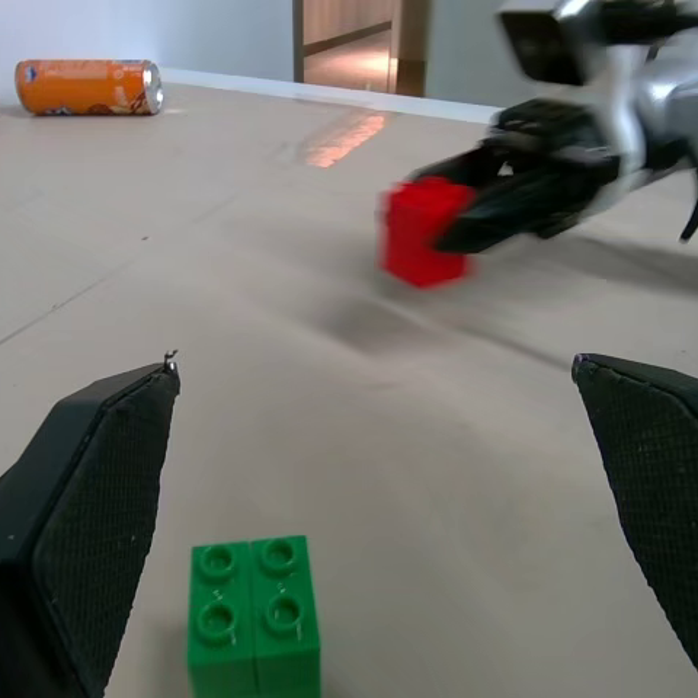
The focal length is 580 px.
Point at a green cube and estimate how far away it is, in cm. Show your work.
Pixel: (246, 637)
Opposite edges: (188, 616), (316, 616)
Apparent span = 316 - 188 = 128 px
Actual span ≈ 3.1 cm
Depth = focal length · actual span / apparent span = 580 · 3.1 / 128 = 14.0 cm
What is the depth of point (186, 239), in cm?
39.2
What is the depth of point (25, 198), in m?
0.46
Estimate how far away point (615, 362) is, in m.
0.09
